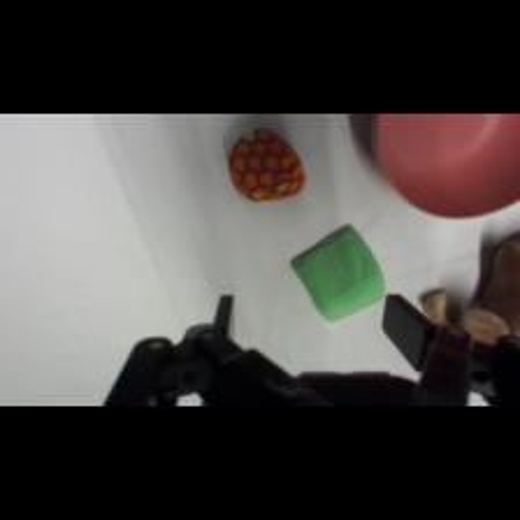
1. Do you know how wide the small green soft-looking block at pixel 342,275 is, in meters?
Around 0.08 m
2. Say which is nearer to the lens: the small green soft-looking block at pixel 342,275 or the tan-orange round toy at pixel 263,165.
The tan-orange round toy
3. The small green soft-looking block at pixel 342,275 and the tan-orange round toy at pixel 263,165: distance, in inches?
Around 6 in
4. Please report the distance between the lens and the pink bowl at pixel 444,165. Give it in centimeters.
Around 29 cm
